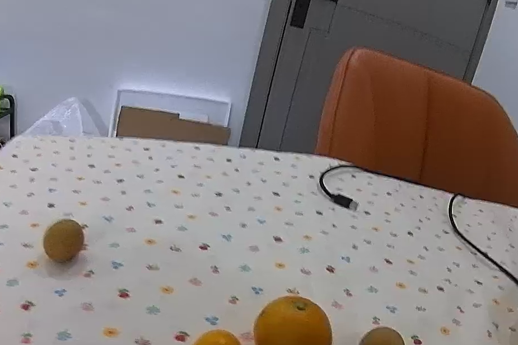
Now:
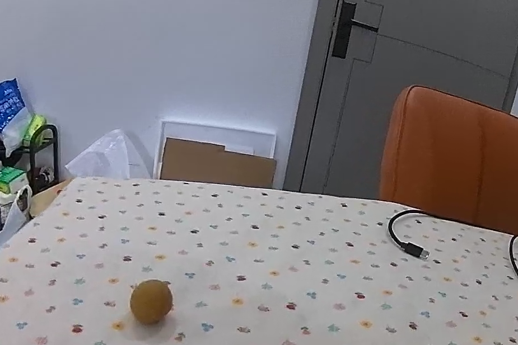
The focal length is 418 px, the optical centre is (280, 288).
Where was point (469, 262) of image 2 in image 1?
[402, 215]
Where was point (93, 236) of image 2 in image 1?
[23, 187]
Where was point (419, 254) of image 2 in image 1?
[349, 205]
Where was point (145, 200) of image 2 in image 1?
[78, 154]
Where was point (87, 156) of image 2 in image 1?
[42, 125]
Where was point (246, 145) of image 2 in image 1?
[201, 113]
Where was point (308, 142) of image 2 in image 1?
[263, 110]
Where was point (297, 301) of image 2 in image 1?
[210, 243]
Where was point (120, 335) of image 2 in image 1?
[32, 273]
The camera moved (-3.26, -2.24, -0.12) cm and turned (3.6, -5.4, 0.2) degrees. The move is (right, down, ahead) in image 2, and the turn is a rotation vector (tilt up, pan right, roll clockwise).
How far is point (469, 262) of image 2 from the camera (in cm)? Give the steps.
In image 1: (402, 215)
Lens distortion: too large to triangulate
Estimated depth ~ 39.8 cm
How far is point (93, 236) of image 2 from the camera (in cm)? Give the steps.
In image 1: (23, 187)
Lens distortion: too large to triangulate
Estimated depth ~ 32.2 cm
